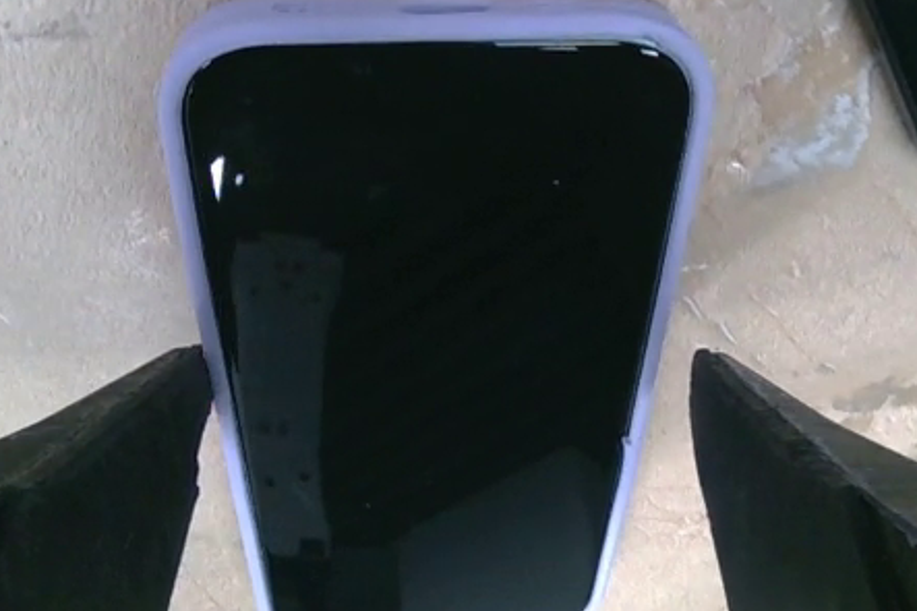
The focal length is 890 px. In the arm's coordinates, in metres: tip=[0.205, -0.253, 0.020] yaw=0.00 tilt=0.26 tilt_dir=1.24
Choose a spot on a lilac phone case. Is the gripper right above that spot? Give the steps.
Lilac phone case: at (255, 21)
Where the gripper would land: (450, 364)
Offset right in the image ~ -0.024 m
Offset up in the image ~ 0.061 m
Image right, in the arm's axes = (cos(yaw), sin(yaw)) = (cos(0.00), sin(0.00)) = (1.000, 0.000)
Image up, in the arm's axes = (-sin(yaw), cos(yaw)) = (0.000, 1.000)
Move = offset right * image right + offset up * image up = -0.024 * (1.000, 0.000) + 0.061 * (0.000, 1.000) = (-0.024, 0.061) m
Target = tip + move = (0.205, -0.253) + (-0.024, 0.061) = (0.181, -0.192) m
Length of the move = sqrt((-0.024)**2 + 0.061**2) = 0.066 m
Lined up (within 0.02 m)? 0.066 >= 0.02, so no
